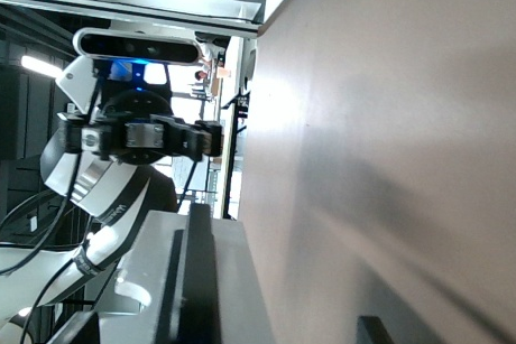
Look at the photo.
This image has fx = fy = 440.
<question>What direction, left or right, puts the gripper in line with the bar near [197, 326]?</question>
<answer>Left for the bar near [197, 326].</answer>
